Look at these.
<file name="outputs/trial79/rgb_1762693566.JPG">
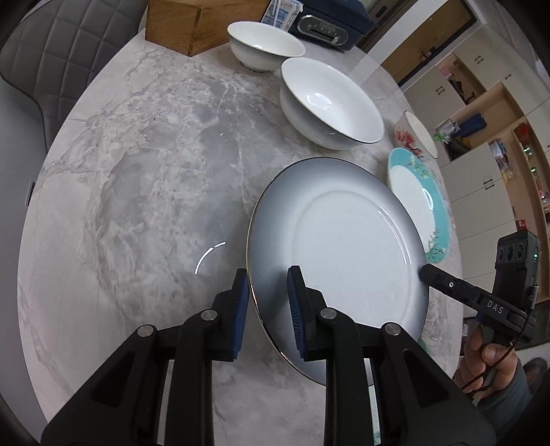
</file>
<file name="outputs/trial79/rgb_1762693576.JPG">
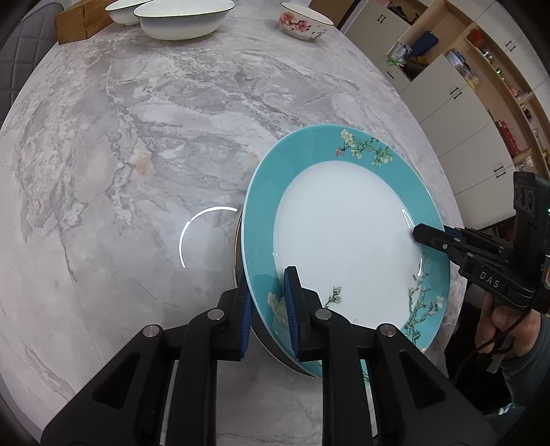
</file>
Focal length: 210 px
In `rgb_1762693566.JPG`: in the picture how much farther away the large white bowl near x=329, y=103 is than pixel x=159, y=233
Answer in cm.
13.3 centimeters.
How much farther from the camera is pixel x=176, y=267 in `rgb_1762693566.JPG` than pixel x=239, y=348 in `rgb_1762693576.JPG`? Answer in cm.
9.5 centimeters.
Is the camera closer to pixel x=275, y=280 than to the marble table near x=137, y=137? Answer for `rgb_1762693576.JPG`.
Yes.
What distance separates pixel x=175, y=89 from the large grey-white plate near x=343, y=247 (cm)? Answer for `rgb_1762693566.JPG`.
26.1 centimeters.
